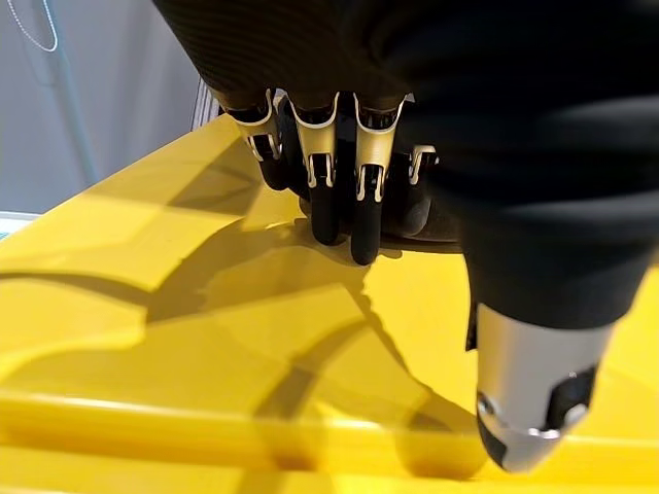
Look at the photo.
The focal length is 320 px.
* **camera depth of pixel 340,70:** 3 inches
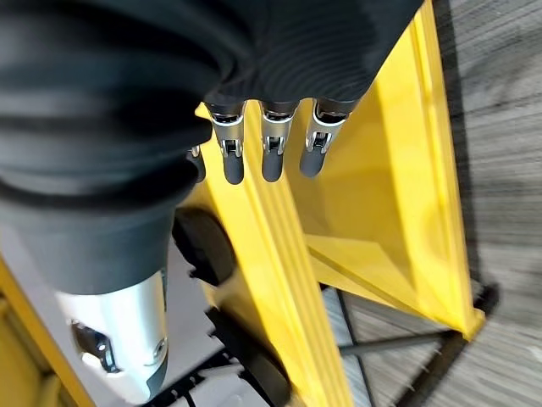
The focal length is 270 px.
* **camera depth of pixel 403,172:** 18 inches
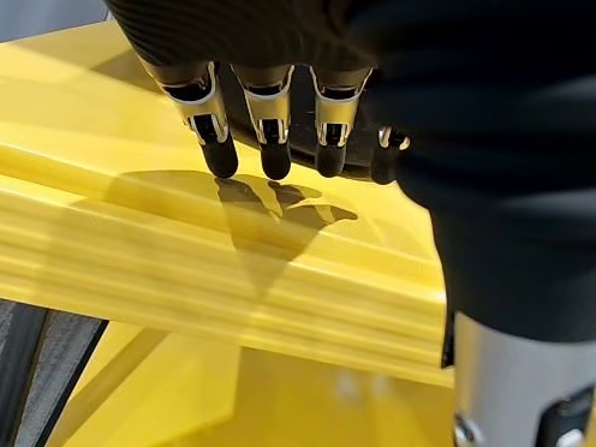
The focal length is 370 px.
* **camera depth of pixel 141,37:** 4 inches
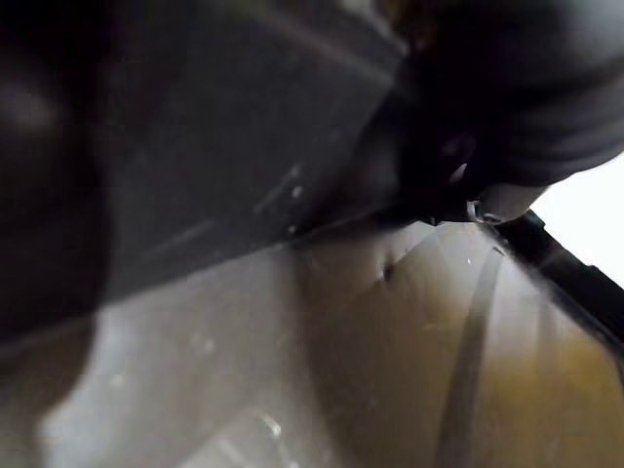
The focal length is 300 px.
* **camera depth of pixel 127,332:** 3 inches
